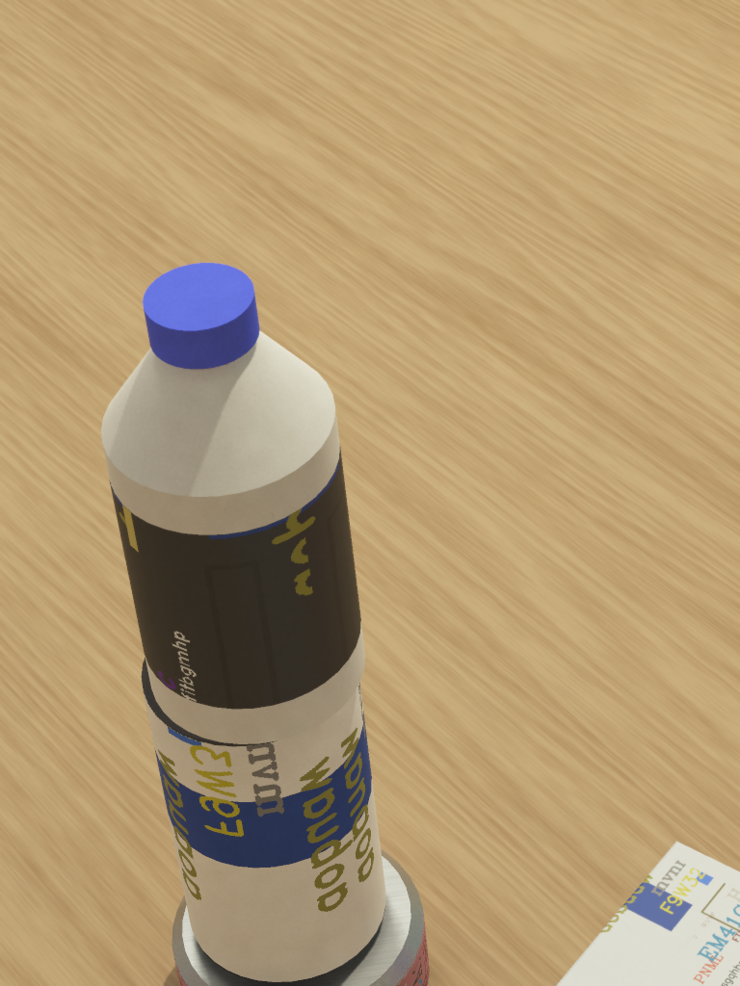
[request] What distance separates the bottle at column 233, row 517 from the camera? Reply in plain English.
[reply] The z-distance from the camera to the bottle at column 233, row 517 is 0.696 meters.
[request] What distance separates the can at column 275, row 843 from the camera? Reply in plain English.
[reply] The z-distance from the camera to the can at column 275, row 843 is 0.790 meters.
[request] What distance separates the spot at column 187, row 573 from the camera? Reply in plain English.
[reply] The z-distance from the camera to the spot at column 187, row 573 is 0.711 meters.
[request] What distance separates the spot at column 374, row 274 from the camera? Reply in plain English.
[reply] The z-distance from the camera to the spot at column 374, row 274 is 1.186 meters.
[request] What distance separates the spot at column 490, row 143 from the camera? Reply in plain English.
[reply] The z-distance from the camera to the spot at column 490, row 143 is 1.259 meters.
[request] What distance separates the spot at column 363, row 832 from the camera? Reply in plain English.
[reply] The z-distance from the camera to the spot at column 363, row 832 is 0.814 meters.
